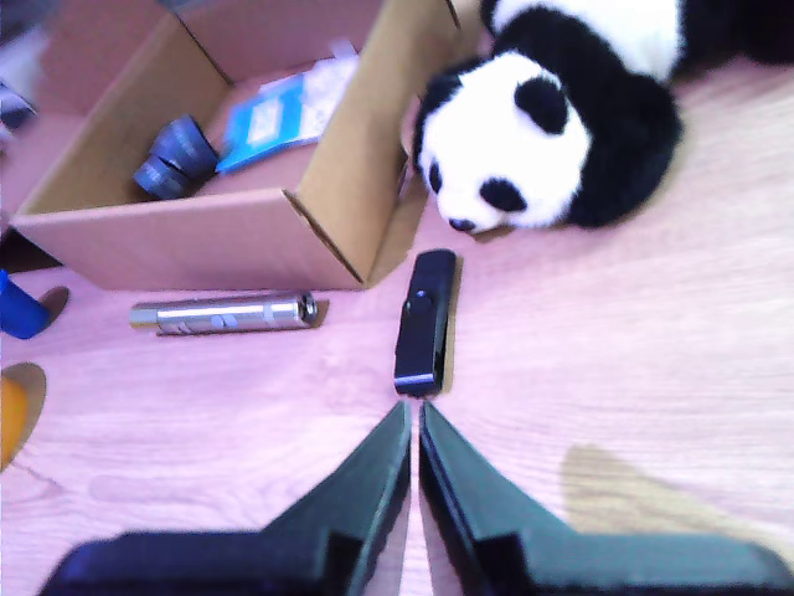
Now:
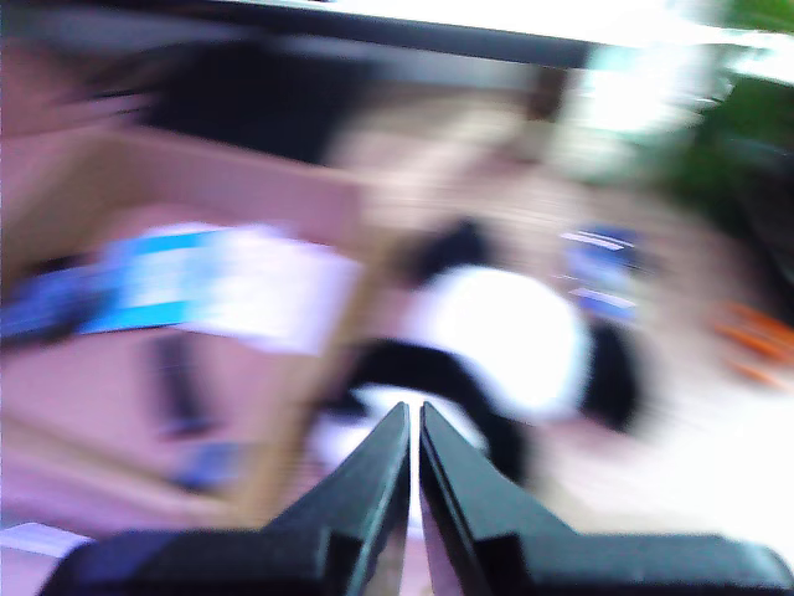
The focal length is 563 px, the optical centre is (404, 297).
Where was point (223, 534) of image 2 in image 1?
on the gripper
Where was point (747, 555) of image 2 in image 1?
on the gripper
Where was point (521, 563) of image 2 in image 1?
on the gripper
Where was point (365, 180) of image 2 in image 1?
out of view
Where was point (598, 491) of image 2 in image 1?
[772, 130]
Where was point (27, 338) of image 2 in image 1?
[167, 186]
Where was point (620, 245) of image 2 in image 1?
out of view
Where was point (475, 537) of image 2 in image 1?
on the gripper
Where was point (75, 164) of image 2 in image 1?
[178, 43]
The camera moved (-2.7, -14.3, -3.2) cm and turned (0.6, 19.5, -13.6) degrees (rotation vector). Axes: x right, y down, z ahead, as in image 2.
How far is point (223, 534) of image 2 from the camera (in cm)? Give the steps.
Match in image 1: it moves with the camera, so can't triangulate
Estimated depth ≈ 5.7 cm
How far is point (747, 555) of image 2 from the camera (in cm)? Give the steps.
Match in image 1: it moves with the camera, so can't triangulate
Estimated depth ≈ 5.4 cm
